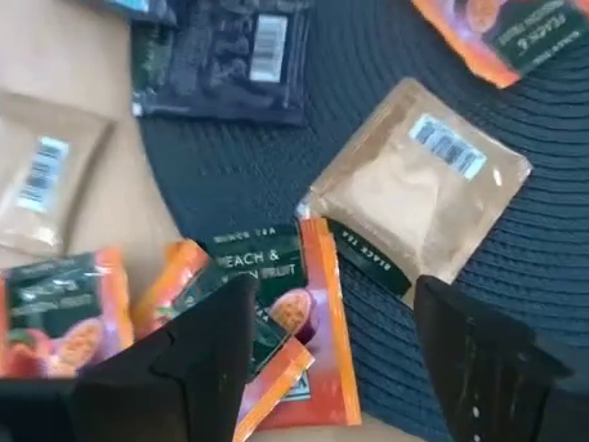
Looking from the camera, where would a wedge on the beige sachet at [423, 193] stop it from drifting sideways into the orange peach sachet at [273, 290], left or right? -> left
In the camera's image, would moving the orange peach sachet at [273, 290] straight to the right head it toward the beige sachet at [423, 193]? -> yes
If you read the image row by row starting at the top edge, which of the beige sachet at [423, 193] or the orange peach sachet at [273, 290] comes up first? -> the beige sachet
